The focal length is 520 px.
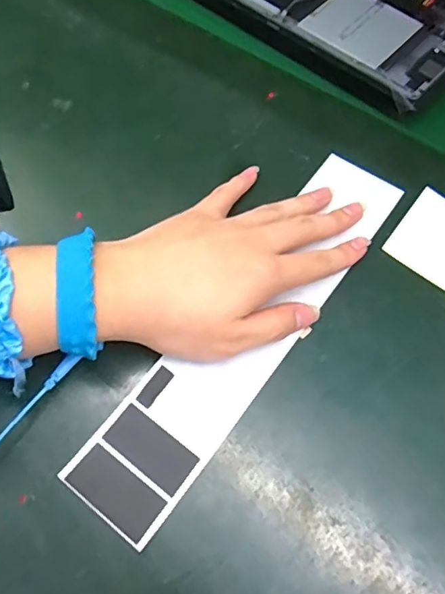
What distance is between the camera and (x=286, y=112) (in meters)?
0.380

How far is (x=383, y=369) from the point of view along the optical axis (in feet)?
0.987

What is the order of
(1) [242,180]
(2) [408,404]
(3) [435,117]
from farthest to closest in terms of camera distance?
(3) [435,117]
(1) [242,180]
(2) [408,404]

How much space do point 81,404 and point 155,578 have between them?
0.096m

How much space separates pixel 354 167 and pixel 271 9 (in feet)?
0.514

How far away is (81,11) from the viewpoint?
0.420m

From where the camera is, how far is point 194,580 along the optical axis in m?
0.259

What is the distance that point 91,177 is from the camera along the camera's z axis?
14.02 inches

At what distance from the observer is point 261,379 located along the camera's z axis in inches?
11.73

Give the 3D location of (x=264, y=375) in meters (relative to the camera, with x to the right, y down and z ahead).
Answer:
(0.024, 0.045, 0.299)

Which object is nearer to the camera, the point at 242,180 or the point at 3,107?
the point at 242,180

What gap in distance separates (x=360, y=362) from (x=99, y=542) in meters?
0.170

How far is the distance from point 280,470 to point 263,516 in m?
0.025

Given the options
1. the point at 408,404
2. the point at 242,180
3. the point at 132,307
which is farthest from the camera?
the point at 242,180

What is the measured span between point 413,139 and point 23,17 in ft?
1.085

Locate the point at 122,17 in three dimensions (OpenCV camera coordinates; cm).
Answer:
(-8.1, -22.6, 40.9)

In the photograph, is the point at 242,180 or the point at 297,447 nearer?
the point at 297,447

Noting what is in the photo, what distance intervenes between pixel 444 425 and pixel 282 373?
92 millimetres

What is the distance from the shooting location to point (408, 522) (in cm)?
27.0

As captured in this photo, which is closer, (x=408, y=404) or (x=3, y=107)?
(x=408, y=404)

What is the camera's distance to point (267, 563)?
0.859 ft

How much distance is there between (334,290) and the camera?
320 mm

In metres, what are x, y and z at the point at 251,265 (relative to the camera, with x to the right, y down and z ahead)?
(0.016, -0.017, 0.282)
